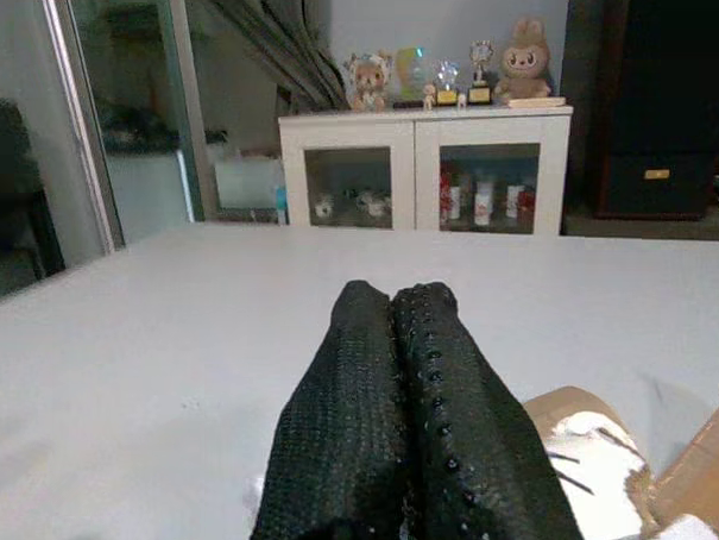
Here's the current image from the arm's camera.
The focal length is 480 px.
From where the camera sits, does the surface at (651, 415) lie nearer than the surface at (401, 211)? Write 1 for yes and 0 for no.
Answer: 1
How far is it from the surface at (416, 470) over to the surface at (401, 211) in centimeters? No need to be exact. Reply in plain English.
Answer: About 112 cm.
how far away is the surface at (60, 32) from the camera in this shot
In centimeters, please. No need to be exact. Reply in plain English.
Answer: It's 114 cm away.
